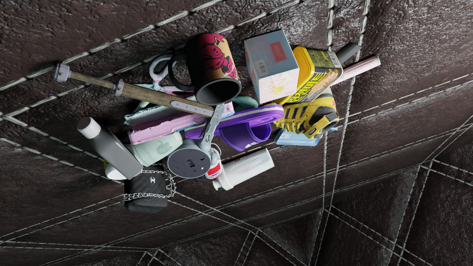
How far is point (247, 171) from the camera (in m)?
1.158
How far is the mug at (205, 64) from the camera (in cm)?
59.4
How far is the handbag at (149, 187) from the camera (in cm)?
96.5
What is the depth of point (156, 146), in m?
0.772
